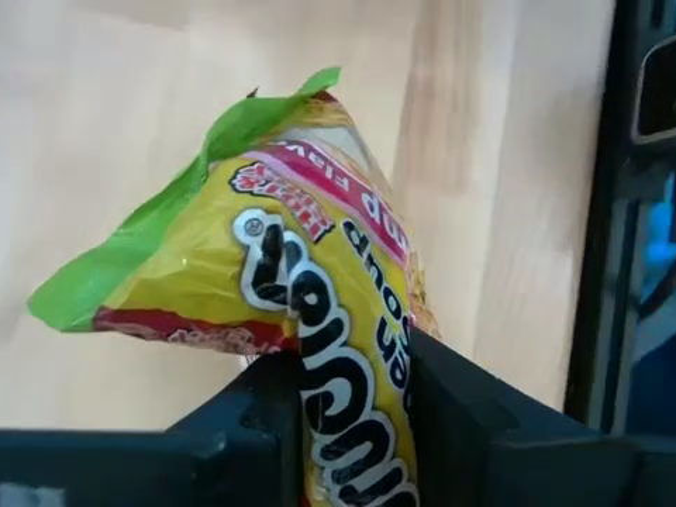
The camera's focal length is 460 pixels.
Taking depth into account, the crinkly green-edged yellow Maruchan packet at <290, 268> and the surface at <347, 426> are 3 centimeters apart.
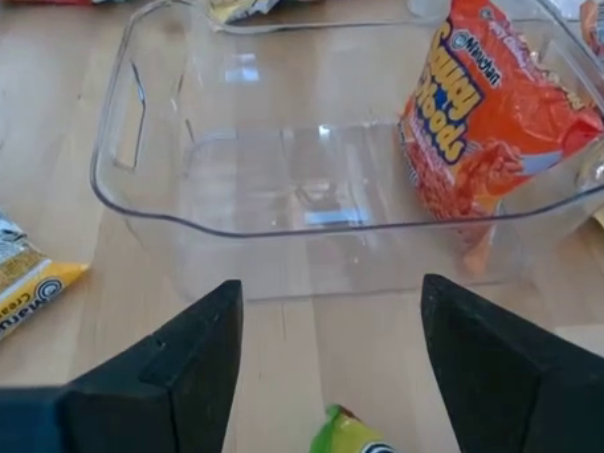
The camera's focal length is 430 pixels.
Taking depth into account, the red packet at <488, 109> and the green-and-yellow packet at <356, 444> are 18 centimeters apart.
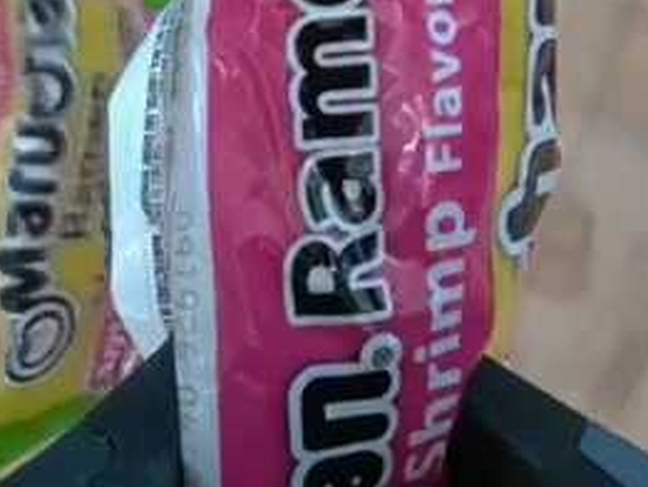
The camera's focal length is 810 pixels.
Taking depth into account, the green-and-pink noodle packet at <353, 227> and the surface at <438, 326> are 1 centimeter apart.
